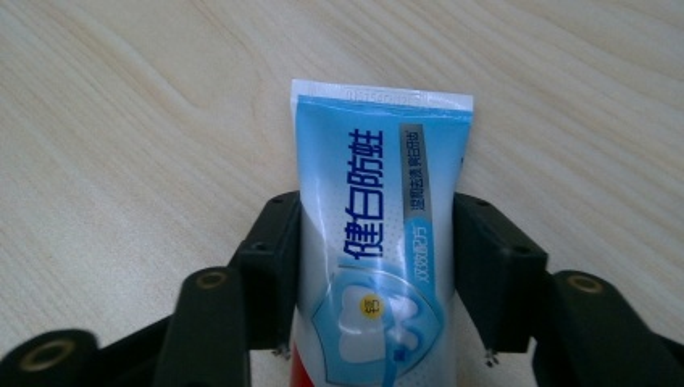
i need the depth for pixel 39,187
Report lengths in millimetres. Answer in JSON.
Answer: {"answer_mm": 117}
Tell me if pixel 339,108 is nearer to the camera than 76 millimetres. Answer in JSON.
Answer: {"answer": false}
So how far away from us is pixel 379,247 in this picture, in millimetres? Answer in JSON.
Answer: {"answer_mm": 79}
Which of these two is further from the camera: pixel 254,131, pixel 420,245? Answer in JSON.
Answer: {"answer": "pixel 254,131"}
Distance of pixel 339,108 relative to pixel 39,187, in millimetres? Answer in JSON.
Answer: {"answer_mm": 104}
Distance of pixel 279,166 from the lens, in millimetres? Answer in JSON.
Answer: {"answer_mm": 119}
